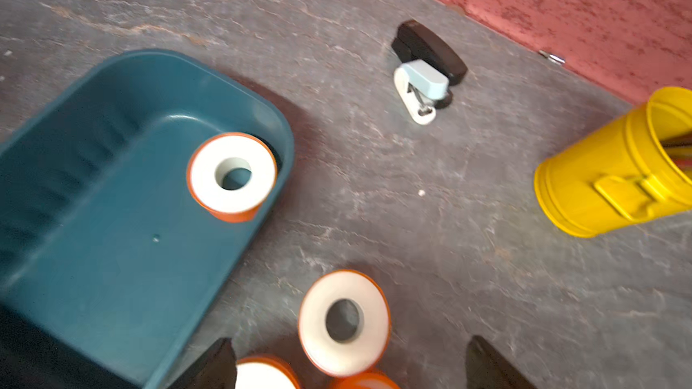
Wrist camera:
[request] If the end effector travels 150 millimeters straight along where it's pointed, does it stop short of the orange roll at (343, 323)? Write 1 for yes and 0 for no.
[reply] 0
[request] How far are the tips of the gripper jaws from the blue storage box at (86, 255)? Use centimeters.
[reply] approximately 23.8 centimeters
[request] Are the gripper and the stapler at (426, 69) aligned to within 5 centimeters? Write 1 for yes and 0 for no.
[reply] 0
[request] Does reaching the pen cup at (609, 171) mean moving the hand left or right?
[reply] right
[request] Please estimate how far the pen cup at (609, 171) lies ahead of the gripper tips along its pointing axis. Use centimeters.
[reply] approximately 16.0 centimeters
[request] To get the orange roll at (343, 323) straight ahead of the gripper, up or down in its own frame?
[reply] down
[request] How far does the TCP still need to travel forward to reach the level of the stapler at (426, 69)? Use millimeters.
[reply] approximately 259 millimeters
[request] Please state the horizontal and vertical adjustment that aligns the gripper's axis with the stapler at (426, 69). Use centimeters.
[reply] right by 8.3 centimeters and up by 7.1 centimeters
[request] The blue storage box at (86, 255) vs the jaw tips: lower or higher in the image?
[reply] higher
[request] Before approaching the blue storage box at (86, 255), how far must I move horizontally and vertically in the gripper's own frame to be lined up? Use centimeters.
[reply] left by 20.6 centimeters and down by 4.6 centimeters
